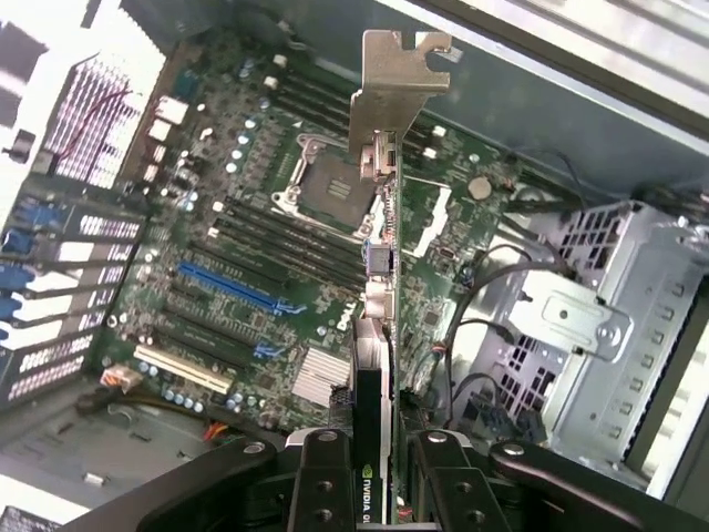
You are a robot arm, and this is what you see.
[request] Locate the green motherboard with one point. Not visible? Then just say "can't see it".
[reply] column 256, row 255
